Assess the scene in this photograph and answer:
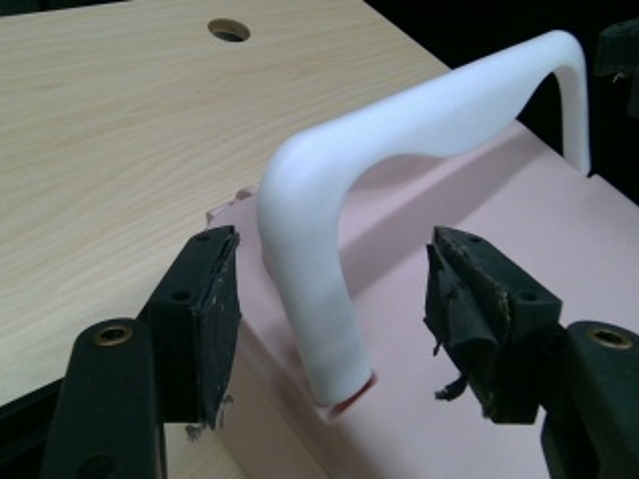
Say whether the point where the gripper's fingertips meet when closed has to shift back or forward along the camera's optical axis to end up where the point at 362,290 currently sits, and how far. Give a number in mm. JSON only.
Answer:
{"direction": "forward", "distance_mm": 45}

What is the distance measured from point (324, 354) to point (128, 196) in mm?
277

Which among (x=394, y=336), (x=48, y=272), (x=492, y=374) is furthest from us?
(x=48, y=272)

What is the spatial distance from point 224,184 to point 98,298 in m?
0.14

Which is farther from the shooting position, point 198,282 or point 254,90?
point 254,90

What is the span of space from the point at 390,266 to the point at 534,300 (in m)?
0.09

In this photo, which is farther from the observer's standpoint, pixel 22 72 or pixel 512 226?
pixel 22 72

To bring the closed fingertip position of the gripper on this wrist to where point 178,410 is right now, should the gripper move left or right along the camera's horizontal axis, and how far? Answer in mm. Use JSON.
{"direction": "left", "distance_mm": 29}

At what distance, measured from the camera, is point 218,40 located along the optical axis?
1.580 feet

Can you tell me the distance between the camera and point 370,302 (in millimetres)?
154

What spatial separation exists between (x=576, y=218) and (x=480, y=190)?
2.04 inches

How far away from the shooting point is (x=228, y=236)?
96mm

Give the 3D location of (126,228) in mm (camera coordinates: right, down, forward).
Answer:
(-142, -8, 309)

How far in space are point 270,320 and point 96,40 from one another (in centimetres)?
40.9

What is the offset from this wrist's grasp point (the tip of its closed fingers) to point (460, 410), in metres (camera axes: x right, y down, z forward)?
(0.034, 0.040, 0.006)

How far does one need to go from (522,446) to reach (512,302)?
0.220 feet

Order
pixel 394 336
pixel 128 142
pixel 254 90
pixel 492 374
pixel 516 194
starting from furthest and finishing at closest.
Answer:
pixel 254 90
pixel 128 142
pixel 516 194
pixel 394 336
pixel 492 374

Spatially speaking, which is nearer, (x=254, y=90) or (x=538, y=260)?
(x=538, y=260)

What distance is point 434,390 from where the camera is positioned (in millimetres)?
122

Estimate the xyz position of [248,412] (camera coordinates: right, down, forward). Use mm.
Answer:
(-31, 74, 184)

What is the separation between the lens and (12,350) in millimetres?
242

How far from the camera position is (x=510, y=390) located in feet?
0.25

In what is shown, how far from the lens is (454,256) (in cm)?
9.3

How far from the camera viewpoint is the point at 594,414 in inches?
2.32

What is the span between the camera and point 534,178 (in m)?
0.23

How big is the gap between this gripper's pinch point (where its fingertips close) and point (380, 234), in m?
0.07

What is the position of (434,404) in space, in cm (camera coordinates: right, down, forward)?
(3.0, 4.3, 11.6)
